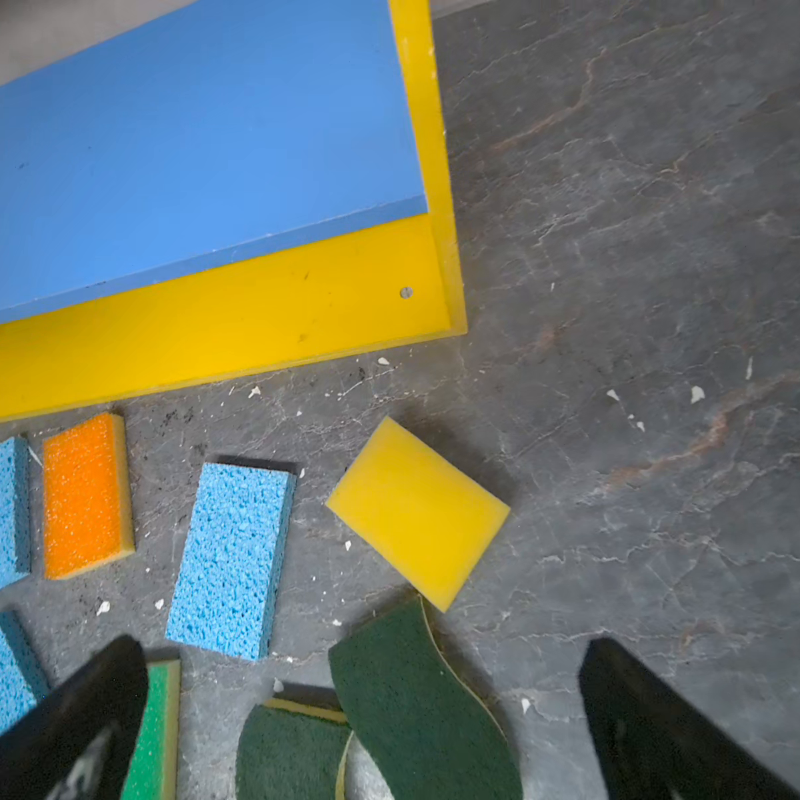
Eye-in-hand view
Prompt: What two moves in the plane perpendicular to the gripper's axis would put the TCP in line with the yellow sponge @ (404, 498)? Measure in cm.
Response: right: 2.8, down: 9.3

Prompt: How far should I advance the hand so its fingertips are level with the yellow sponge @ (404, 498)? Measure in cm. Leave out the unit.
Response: 16.6

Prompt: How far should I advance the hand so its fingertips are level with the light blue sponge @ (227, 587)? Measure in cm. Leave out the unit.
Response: 16.7

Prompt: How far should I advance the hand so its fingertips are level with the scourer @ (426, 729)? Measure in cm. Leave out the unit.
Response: 8.5

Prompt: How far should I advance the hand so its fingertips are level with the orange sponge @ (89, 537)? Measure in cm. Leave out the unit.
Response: 21.2

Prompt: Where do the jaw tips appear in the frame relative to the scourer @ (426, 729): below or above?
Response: above

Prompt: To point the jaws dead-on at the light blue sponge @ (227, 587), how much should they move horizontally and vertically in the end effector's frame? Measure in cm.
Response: left: 9.5, down: 16.6

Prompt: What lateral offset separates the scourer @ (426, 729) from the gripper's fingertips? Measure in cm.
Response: right: 3.7

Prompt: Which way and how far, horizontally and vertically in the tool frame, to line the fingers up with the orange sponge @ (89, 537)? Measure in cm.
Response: left: 21.5, down: 16.3

